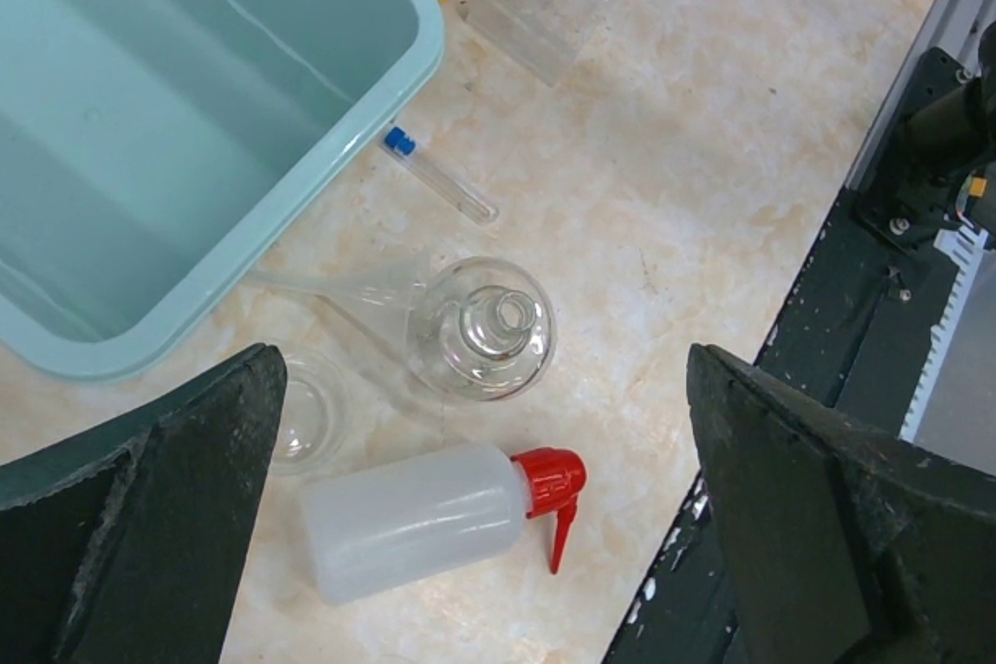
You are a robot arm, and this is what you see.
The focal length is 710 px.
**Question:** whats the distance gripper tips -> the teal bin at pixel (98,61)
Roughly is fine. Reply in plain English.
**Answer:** 361 mm from the fingertips.

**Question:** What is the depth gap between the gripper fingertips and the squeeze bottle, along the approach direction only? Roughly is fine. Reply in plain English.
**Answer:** Estimated 47 mm.

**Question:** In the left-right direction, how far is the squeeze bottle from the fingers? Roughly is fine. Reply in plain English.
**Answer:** Estimate: 30 mm to the left.

